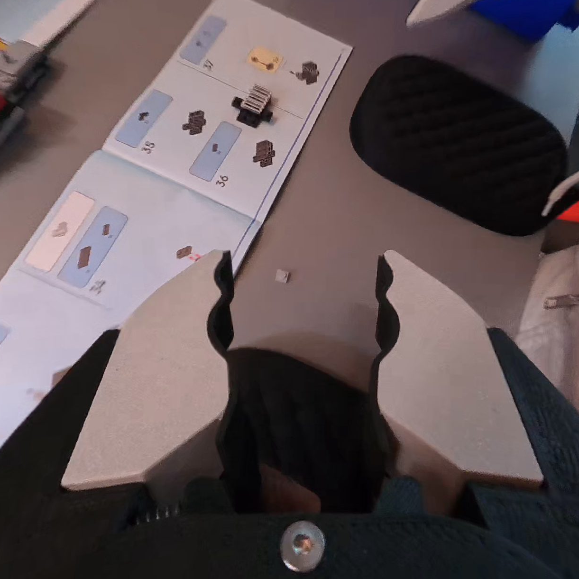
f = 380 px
Input: Give me the range from the camera to the point at <518, 139>. In inches, please.
Output: Approximately 12.0 in.
Input: So which is further, the point at <87, 278> or the point at <215, 57>?
Output: The point at <215, 57>.
Input: What is the depth value of the point at <505, 408> (inches)?
Output: Approximately 2.8 in.
